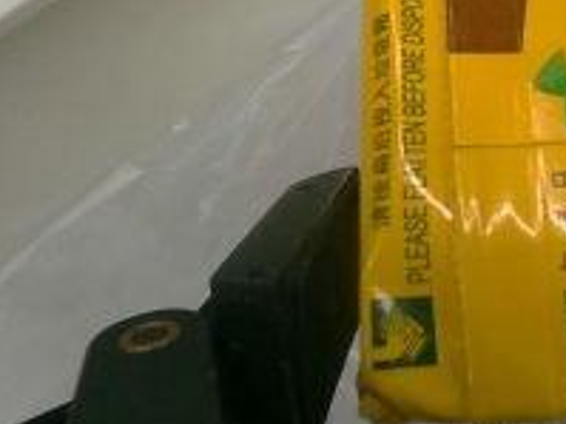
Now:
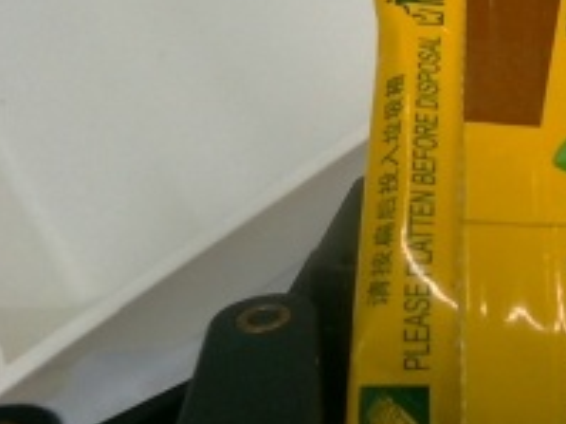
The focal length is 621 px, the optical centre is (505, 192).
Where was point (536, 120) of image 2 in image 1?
moved
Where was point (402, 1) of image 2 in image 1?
moved
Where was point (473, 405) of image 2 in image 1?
moved
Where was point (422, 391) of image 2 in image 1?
moved
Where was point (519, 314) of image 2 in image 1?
moved
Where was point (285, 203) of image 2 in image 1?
[63, 5]
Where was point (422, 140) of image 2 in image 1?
moved
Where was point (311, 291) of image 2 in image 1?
on the gripper
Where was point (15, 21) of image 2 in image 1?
out of view
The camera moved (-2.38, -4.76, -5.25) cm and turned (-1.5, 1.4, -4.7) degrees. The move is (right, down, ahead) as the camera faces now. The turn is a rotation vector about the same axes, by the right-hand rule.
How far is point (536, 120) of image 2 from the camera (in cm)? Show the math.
Same point in image 1: it moved, so can't triangulate
Depth by eye ≈ 8.0 cm
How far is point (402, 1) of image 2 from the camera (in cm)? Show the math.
Same point in image 1: it moved, so can't triangulate
Depth by eye ≈ 8.9 cm
